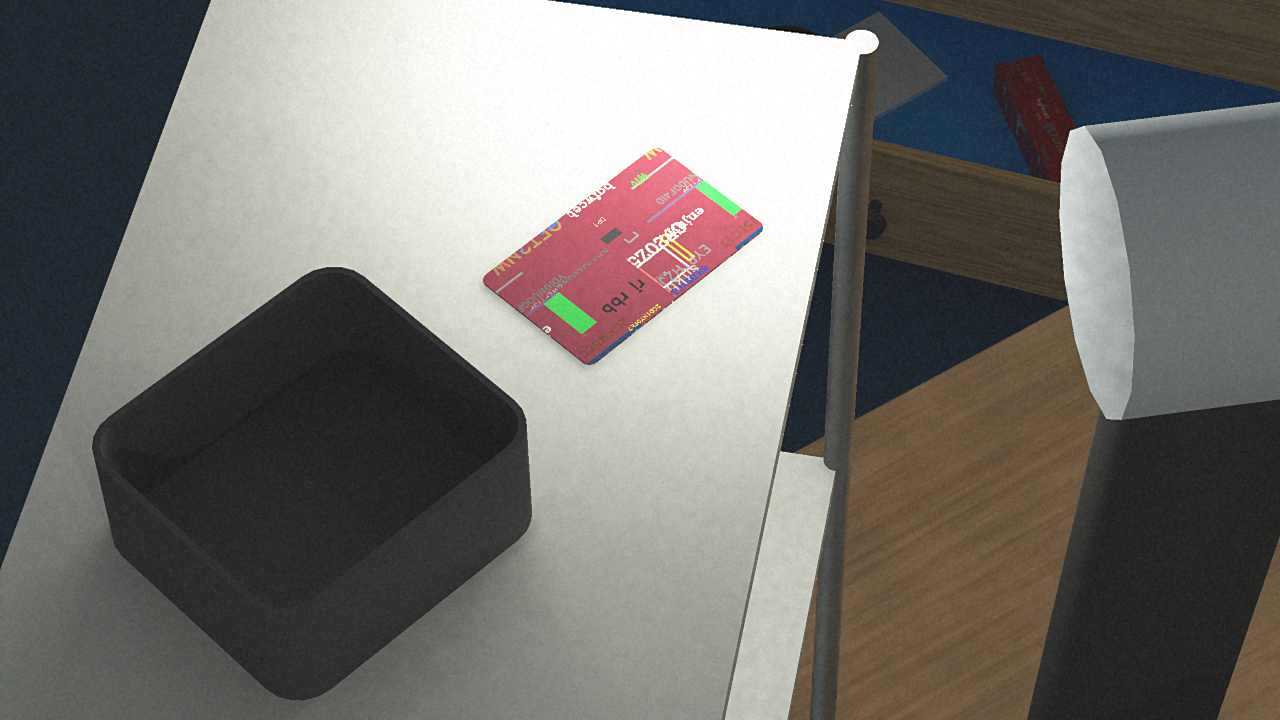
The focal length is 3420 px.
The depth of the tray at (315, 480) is 112 centimetres.
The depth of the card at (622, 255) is 118 centimetres.
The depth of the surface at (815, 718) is 159 centimetres.
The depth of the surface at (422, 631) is 108 centimetres.
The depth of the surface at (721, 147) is 121 centimetres.
